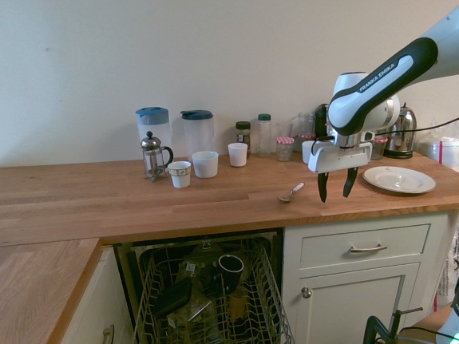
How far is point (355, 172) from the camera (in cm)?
92.6
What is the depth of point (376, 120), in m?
0.709
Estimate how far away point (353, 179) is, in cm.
93.3
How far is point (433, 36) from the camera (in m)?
0.556
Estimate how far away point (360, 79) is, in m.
0.766
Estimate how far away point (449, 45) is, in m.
0.543
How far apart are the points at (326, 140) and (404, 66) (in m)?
0.285
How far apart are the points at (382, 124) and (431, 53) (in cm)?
20.0
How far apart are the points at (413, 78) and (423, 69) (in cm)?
2.3
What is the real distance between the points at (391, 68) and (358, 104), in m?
0.093
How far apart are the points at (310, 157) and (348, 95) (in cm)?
21.4
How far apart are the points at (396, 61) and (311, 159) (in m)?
0.320
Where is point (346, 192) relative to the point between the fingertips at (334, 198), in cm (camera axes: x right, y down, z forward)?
3.8, -1.6, 0.9
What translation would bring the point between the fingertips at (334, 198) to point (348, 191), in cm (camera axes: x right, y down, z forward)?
4.0, -2.1, 0.1
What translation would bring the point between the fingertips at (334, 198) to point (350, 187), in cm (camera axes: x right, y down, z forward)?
4.3, -3.1, -0.5
